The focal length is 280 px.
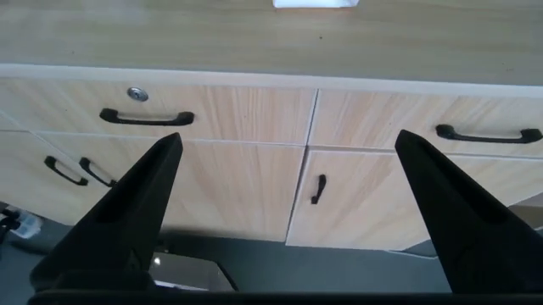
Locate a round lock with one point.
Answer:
(136, 93)

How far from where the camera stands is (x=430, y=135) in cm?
38.9

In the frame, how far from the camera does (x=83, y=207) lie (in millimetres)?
838
